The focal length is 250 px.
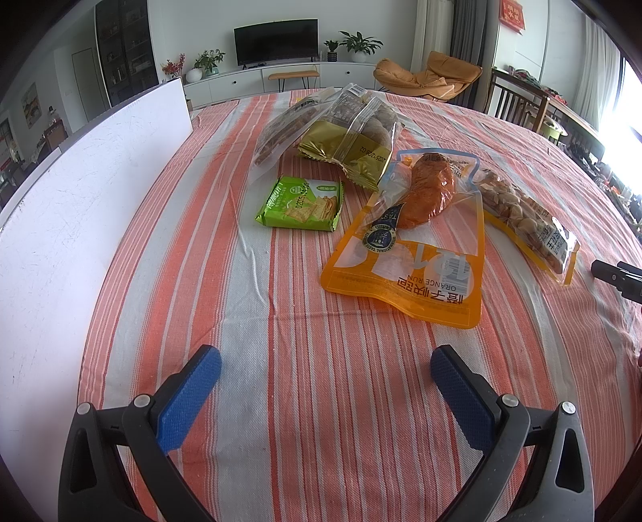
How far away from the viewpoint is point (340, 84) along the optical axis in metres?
1.972

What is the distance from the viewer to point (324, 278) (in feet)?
0.450

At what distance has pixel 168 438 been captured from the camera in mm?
54

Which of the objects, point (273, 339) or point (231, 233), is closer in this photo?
point (273, 339)

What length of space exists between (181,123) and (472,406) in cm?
42.6

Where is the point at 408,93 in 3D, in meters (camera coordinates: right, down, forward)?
(0.591, -1.280, 1.313)

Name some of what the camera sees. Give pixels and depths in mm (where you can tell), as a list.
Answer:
- vacuum-packed chicken leg [421, 225]: 164 mm
- green cracker packet [302, 204]: 163 mm
- white board [92, 193]
- striped tablecloth [304, 402]: 100 mm

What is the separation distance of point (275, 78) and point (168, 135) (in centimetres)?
232.5

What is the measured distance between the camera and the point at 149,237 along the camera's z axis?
16.2cm

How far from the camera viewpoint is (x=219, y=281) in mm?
137

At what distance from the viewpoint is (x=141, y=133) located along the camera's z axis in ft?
0.605

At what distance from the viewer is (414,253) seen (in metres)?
0.143

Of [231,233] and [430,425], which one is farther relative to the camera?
[231,233]

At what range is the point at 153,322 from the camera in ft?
0.394

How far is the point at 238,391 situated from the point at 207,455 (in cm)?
3.7

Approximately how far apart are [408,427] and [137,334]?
0.508ft

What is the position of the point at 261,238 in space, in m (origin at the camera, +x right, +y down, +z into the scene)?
(-0.041, -0.025, 0.157)

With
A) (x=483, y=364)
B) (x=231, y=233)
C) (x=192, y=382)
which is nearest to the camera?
(x=192, y=382)
